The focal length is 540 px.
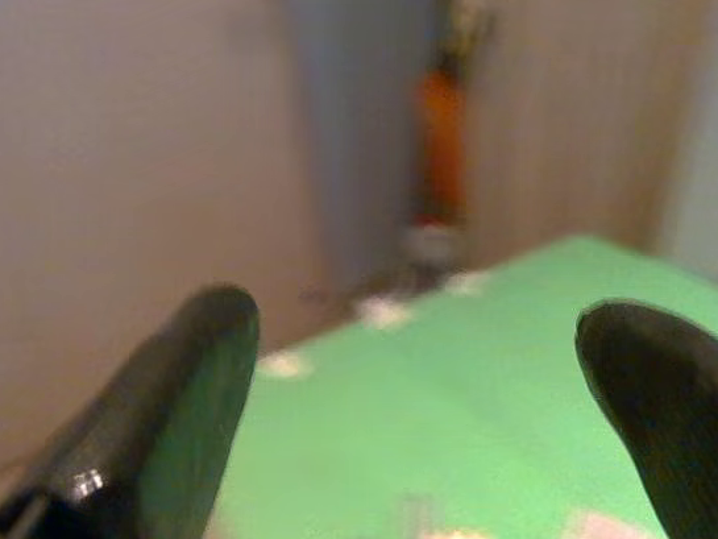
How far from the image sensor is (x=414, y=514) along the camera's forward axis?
0.388 metres

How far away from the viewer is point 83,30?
33.35 inches

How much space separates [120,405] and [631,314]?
0.257 ft

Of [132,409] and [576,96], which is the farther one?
[576,96]

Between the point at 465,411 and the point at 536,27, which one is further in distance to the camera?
the point at 536,27

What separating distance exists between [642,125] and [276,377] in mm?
643

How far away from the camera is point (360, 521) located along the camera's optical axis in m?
0.389

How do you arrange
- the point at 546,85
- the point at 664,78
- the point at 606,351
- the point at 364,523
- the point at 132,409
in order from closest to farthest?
the point at 132,409 → the point at 606,351 → the point at 364,523 → the point at 664,78 → the point at 546,85

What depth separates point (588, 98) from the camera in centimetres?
81.2

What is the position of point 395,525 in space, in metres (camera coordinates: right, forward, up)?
(0.027, 0.383, -0.187)

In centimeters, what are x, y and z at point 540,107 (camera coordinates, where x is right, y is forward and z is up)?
(30.4, 87.6, 27.0)

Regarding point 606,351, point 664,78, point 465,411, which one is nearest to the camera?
point 606,351

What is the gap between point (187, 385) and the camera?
0.068 m

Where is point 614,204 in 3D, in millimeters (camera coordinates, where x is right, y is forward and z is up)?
(411, 833, 103)

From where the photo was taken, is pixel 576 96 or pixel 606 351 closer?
pixel 606 351

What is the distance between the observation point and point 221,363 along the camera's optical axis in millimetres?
82

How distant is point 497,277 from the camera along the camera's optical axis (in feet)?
2.288

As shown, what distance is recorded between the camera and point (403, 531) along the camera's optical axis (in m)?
0.377

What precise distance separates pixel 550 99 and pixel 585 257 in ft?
0.971

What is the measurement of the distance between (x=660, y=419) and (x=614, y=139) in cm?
83.9

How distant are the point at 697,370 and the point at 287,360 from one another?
52.4 centimetres

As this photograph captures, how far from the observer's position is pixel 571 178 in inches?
34.45

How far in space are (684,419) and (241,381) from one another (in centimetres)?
6.9
